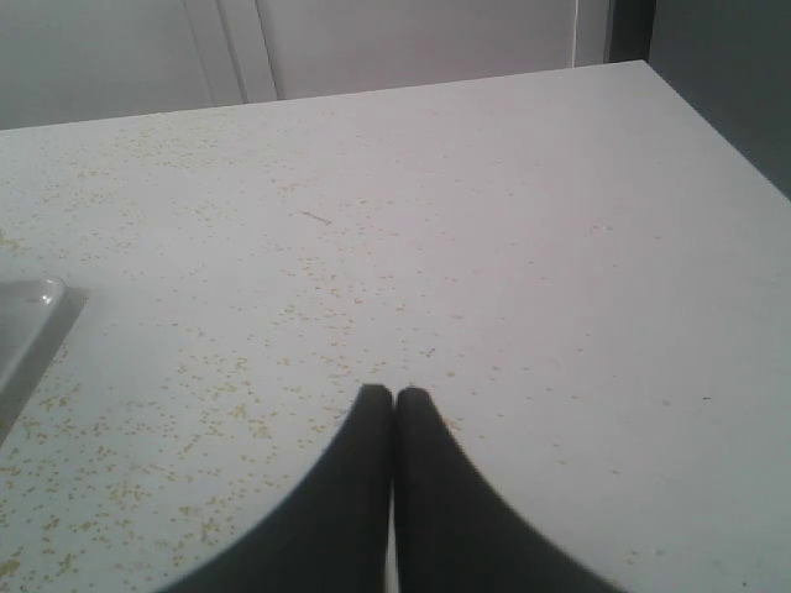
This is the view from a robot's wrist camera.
left or right of the jaws: the tray near (31, 302)
It may not be in the frame, in which case answer "None".
left
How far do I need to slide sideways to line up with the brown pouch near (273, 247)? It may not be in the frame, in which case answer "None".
None
